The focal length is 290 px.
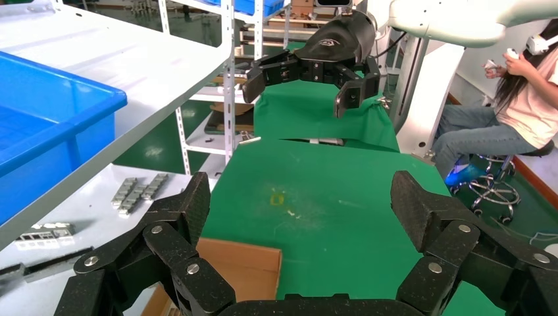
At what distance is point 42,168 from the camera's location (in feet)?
0.844

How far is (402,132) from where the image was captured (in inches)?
75.97

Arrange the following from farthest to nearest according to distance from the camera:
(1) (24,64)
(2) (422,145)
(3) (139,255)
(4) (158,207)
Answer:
(2) (422,145), (1) (24,64), (4) (158,207), (3) (139,255)

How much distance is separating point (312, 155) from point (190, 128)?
183.4cm

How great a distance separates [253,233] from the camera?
0.597 meters

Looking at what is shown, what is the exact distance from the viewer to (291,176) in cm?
76.7

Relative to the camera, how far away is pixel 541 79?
1.372 metres

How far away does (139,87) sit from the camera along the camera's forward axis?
0.495m

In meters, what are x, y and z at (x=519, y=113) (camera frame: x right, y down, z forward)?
(1.273, -0.255, 1.507)

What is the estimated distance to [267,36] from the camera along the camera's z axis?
8.156 feet

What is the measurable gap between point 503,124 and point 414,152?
20.25 inches

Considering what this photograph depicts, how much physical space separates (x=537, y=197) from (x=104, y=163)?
8.929ft

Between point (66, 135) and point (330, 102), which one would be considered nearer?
point (66, 135)

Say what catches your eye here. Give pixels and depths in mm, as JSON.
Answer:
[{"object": "person", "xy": [520, 93], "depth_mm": 1491}, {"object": "brown cardboard box", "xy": [240, 266], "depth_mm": 530}]

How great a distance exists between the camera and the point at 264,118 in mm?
1384

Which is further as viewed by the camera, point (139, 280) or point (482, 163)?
point (482, 163)

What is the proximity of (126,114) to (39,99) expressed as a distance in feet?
0.324

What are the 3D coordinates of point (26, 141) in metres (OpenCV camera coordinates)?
(-0.212, -0.016, 0.238)
